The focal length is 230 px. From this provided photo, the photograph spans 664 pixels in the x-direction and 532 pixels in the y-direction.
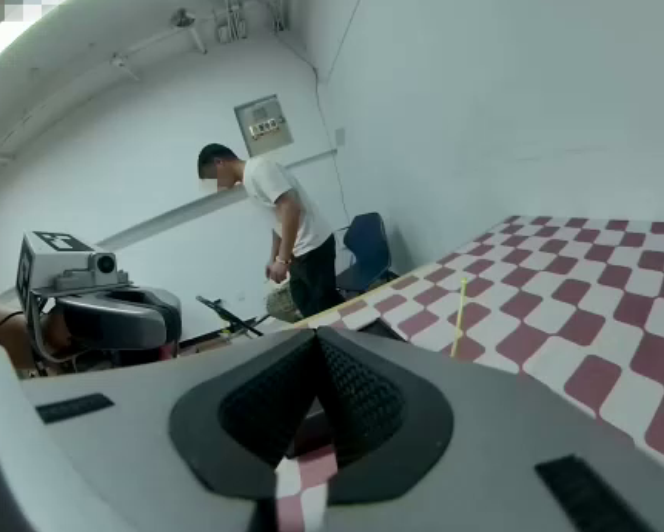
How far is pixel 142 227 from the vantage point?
2024 millimetres

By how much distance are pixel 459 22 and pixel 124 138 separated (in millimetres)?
2981

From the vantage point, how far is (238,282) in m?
2.438

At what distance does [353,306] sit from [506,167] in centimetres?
78.1

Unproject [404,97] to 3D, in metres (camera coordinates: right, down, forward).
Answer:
(0.426, -0.910, 1.048)

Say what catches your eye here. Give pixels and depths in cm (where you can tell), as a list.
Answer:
- blue chair (365, 241): 183.8 cm
- person (278, 207)

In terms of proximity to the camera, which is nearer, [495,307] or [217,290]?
[495,307]

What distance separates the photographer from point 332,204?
2430 mm

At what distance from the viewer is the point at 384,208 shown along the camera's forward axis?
1.968 metres

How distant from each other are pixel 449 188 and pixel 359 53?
1.091 meters

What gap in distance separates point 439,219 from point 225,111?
2.226 meters

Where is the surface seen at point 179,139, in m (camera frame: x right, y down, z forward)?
(-1.561, -1.223, 1.833)

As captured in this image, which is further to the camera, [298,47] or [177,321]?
[298,47]

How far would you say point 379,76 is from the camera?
3.668 feet

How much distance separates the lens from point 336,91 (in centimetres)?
169.8

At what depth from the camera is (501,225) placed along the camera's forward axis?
780 millimetres

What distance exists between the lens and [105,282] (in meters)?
0.165

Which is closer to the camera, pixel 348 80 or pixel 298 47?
pixel 348 80
